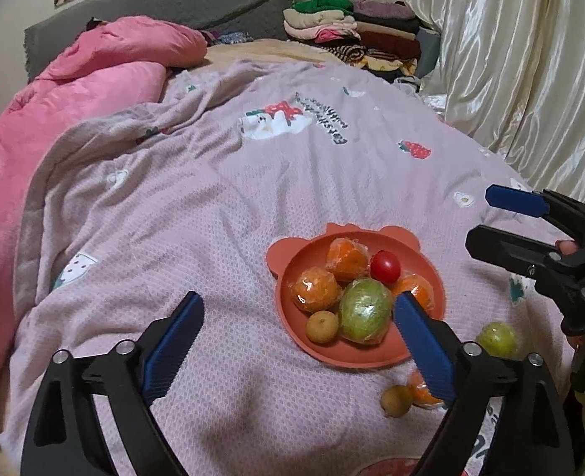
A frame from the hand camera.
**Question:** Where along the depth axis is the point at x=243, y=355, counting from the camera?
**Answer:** 17.9 cm

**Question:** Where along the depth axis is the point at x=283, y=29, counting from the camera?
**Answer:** 144.2 cm

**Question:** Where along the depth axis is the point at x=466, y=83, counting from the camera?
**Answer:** 100.6 cm

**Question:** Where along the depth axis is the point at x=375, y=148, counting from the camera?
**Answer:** 38.2 cm

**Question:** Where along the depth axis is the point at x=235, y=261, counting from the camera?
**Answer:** 21.8 cm

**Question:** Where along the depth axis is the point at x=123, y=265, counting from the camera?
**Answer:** 20.1 cm

